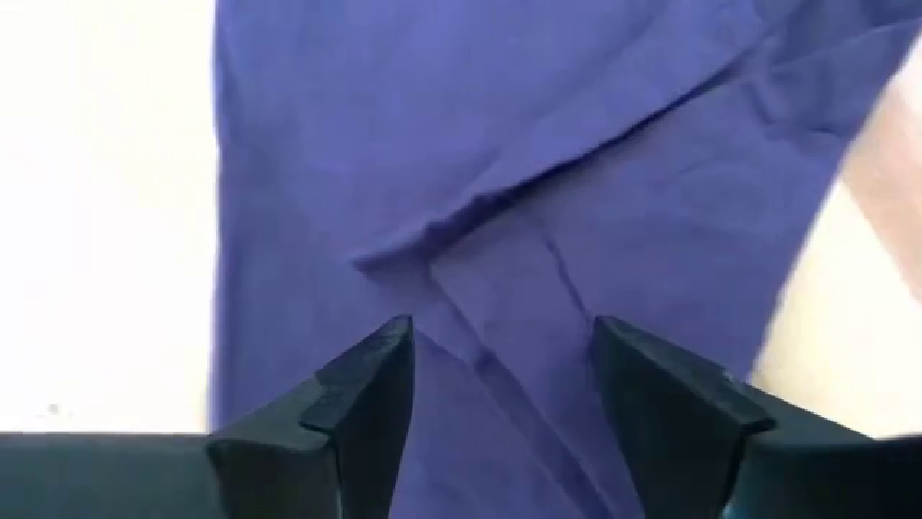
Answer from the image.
lateral/vertical alignment correction for the cloth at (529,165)
Roughly is fine. Tell me briefly. Jog 9 mm right and 36 mm up.
Along the gripper's axis, how far is the cloth ahead of the jaws? Roughly is fine. Tell me briefly. 42 mm from the fingertips.
